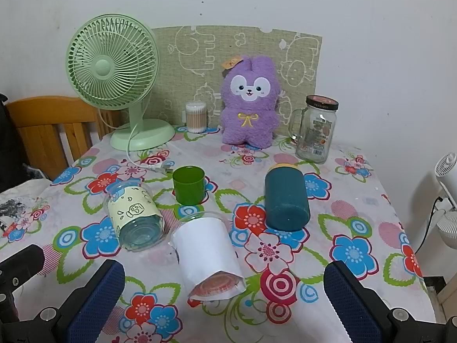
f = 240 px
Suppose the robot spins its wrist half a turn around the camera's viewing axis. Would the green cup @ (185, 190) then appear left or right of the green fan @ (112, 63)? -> Left.
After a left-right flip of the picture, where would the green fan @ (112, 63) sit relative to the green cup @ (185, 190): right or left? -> Right.
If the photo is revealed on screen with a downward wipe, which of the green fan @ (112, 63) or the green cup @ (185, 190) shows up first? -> The green fan.
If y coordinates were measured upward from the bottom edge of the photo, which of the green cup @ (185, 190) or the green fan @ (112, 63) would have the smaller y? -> The green cup.
